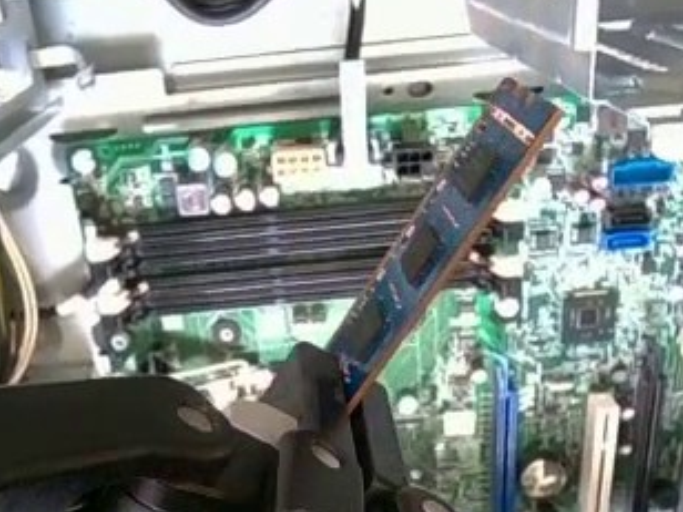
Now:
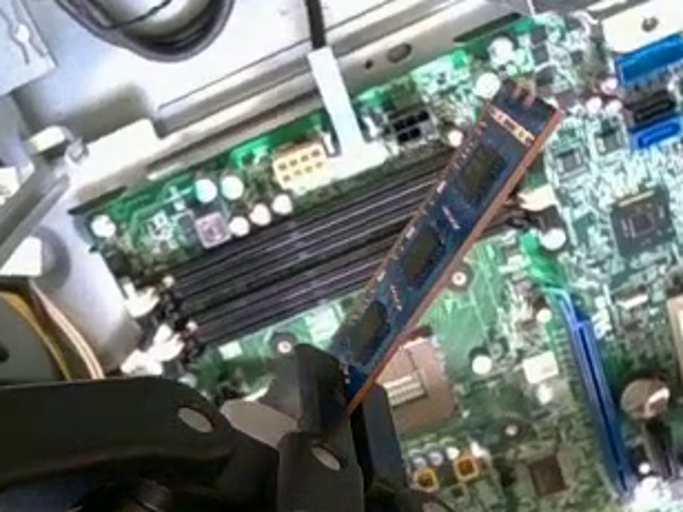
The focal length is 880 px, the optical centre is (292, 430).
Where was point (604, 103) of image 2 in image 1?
[590, 198]
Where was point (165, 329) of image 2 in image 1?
[115, 282]
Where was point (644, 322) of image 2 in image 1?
[562, 408]
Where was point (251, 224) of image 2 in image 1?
[233, 207]
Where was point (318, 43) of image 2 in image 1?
[351, 53]
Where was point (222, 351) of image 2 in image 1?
[164, 321]
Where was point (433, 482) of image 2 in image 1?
hidden
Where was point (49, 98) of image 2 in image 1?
[66, 17]
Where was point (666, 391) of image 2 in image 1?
[563, 476]
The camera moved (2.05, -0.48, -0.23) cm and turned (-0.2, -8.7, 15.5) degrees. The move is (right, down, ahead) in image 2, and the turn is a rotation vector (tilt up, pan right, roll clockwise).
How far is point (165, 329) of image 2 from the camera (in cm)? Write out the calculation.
Same point in image 1: (115, 282)
Lens distortion: small
Without the rotation = (115, 282) rotated by (0.2, 8.7, -15.5) degrees = (217, 316)
Disparity in x = 217 - 165 = 52 px
Pixels from centre = 217 - 292 = -75 px
Depth = (focal length · move right - pixels from centre · move ahead) / disparity = (880 · 2.05 - (-75) · (-0.23)) / 52 = (1804 - 17.25) / 52 = 1786.75 / 52 = 34.4 cm
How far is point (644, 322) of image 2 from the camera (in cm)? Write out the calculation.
Same point in image 1: (562, 408)
Lens distortion: small
Without the rotation = (562, 408) rotated by (0.2, 8.7, -15.5) degrees = (697, 309)
Disparity in x = 697 - 644 = 53 px
Pixels from centre = 697 - 292 = 405 px
Depth = (focal length · move right - pixels from centre · move ahead) / disparity = (880 · 2.05 - 405 · (-0.23)) / 53 = (1804 - (-93.15)) / 53 = 1897.15 / 53 = 35.8 cm
